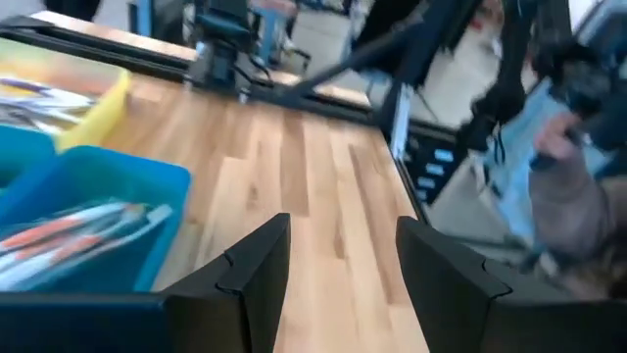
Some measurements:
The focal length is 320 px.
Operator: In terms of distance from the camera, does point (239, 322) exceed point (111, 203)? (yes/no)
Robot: No
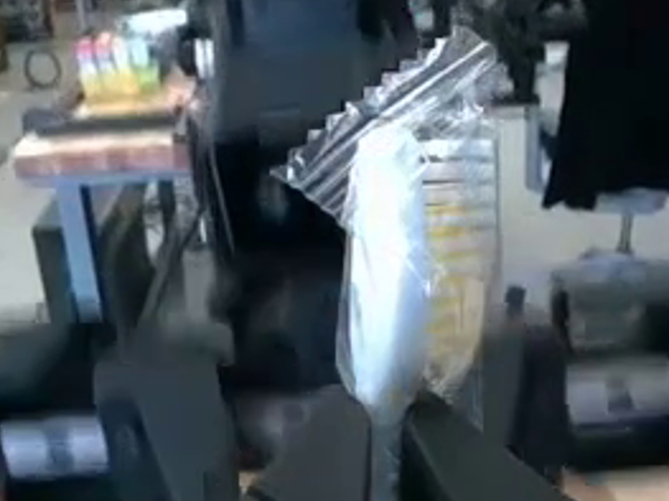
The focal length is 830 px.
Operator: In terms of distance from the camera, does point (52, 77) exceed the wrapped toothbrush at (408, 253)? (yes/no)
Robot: Yes
